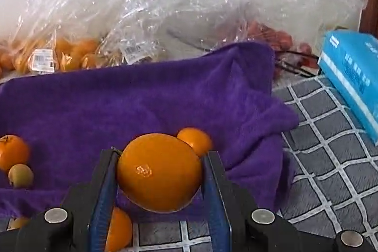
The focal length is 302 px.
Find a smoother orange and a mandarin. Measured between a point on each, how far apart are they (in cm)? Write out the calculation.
Smoother orange: pixel (159, 173), depth ≈ 10.2 cm
Mandarin: pixel (11, 152), depth ≈ 28.6 cm
Gap in the image plane ≈ 16.2 cm
Depth gap = 28.6 - 10.2 = 18.4 cm
Distance = √(gap in the image plane² + depth gap²) = √(16.2² + 18.4²) = 24.5 cm
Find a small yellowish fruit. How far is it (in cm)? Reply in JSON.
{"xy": [21, 175], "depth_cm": 27.0}
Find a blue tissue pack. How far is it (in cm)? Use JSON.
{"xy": [374, 83], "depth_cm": 26.2}
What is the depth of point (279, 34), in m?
0.44
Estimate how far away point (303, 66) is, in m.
0.41
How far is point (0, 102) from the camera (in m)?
0.37
